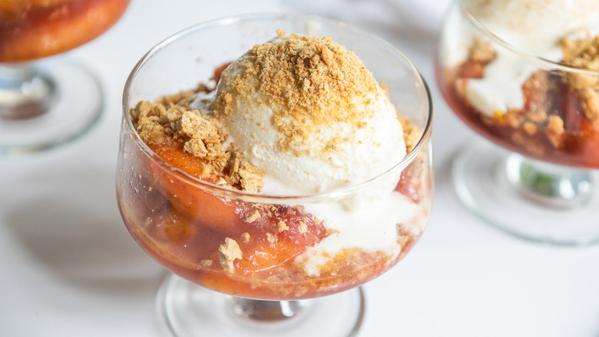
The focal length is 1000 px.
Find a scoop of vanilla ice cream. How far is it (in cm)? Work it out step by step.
Position in the image: (308, 115)
Edge pixels: (222, 74), (400, 158)
Span in the image = √((400 - 222)² + (158 - 74)²) = 197 px
True span ≈ 5.8 cm
Distance from the camera = focal length · true span / span in the image = 1000 · 5.8 / 197 = 29.4 cm
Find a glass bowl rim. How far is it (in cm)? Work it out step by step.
Position in the image: (261, 195)
Edge pixels: (123, 105), (431, 126)
Span in the image = √((431 - 123)² + (126 - 105)²) = 309 px
True span ≈ 8.5 cm
Distance from the camera = focal length · true span / span in the image = 1000 · 8.5 / 309 = 27.5 cm
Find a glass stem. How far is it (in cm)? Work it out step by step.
Position in the image: (548, 181)
Edge pixels: (505, 169), (591, 194)
Span in the image = √((591 - 505)² + (194 - 169)²) = 90 px
True span ≈ 3.7 cm
Distance from the camera = focal length · true span / span in the image = 1000 · 3.7 / 90 = 41.1 cm
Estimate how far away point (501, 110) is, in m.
0.364
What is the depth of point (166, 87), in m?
0.338
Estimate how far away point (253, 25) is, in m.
0.341
